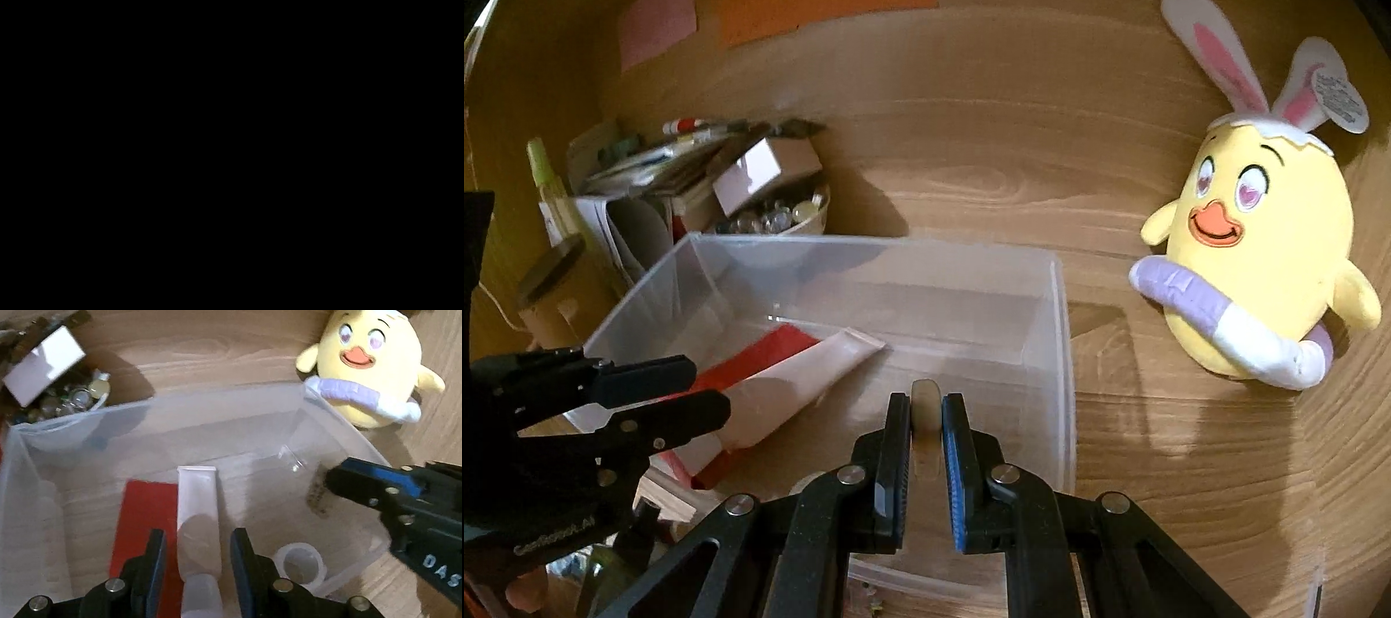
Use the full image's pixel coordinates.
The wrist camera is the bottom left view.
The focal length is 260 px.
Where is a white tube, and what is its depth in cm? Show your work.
Pixel: (198, 531)
Opposite edges: (177, 546), (220, 545)
Size in the image = sqrt((220 - 177)**2 + (546 - 545)**2) = 43 px
Physical size ~ 2.9 cm
Depth = focal length * physical size / size in the image = 260 * 2.9 / 43 = 17.5 cm
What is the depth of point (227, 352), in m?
0.313
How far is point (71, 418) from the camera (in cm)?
15.9
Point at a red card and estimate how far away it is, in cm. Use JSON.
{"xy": [145, 519], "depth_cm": 18.3}
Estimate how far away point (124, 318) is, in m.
0.236
